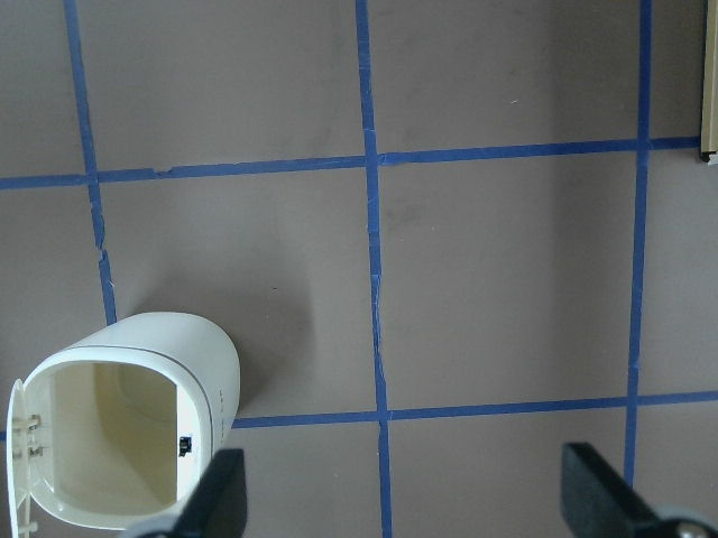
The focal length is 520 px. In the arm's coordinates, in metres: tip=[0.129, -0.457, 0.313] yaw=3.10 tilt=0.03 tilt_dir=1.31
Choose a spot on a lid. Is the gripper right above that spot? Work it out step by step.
Lid: pixel (20, 425)
Spot straight below the gripper: (378, 291)
Gap right in the picture ≈ -0.240 m
Gap up in the picture ≈ -0.062 m
Picture right, in the arm's axes = (cos(yaw), sin(yaw)) = (cos(3.10), sin(3.10)) = (-0.999, 0.042)
Picture up, in the arm's axes = (-sin(yaw), cos(yaw)) = (-0.042, -0.999)
Move = gap right × picture right + gap up × picture up = -0.240 × (-0.999, 0.042) + (-0.062) × (-0.042, -0.999) = (0.242, 0.052) m
New position = tip + move = (0.129, -0.457) + (0.242, 0.052) = (0.371, -0.405) m
Length of the move = √(0.242² + 0.052²) = 0.248 m
Lined up (within 0.02 m)? 0.248 ≥ 0.02, so no
